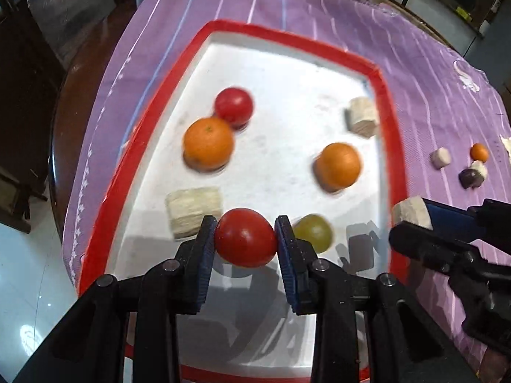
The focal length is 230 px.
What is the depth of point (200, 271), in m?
0.076
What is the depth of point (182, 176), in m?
0.160
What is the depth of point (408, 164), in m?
0.188
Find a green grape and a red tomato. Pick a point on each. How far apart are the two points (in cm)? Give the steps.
Green grape: at (314, 232), depth ≈ 12.9 cm
Red tomato: at (245, 239), depth ≈ 10.0 cm
Gap in the image plane ≈ 4.3 cm
Depth gap = 12.9 − 10.0 = 2.9 cm
Total distance = √(gap in the image plane² + depth gap²) = √(4.3² + 2.9²) = 5.2 cm
